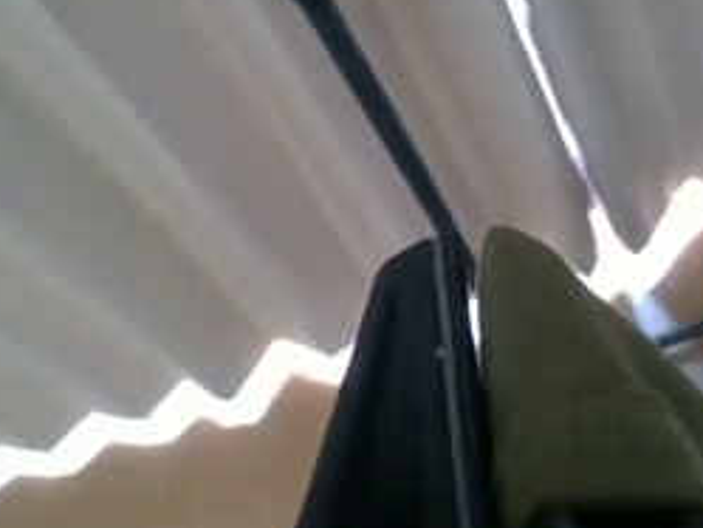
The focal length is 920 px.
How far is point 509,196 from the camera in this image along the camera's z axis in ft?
3.949

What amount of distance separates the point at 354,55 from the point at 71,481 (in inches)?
43.28

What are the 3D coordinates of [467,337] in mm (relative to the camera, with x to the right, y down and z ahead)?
(13, 8, 99)

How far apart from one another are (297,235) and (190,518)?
1.578ft

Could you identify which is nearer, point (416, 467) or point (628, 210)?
point (416, 467)

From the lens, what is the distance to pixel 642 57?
3.486ft

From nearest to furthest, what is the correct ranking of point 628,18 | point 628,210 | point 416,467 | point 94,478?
point 416,467 < point 628,18 < point 628,210 < point 94,478

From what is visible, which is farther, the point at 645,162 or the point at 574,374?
the point at 645,162

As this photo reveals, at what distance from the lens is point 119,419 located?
59.05 inches

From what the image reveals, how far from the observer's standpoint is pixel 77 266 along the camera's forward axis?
1.211m

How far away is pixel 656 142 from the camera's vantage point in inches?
45.86

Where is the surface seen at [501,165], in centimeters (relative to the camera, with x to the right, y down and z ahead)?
(18.7, -12.3, 115.8)

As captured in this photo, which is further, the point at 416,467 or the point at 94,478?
the point at 94,478

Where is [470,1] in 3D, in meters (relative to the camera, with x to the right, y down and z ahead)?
(0.122, -0.267, 0.956)

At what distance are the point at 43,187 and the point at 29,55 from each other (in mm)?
205

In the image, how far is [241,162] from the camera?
1.100 m

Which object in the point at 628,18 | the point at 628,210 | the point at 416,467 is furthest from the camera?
the point at 628,210

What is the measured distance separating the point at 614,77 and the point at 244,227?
47.5cm

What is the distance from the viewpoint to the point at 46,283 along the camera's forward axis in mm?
1217

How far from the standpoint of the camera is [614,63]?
1.049 metres

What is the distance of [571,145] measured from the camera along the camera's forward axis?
1.118 meters

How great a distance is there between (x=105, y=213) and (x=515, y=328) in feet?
3.738

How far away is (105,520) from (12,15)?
2.746 ft
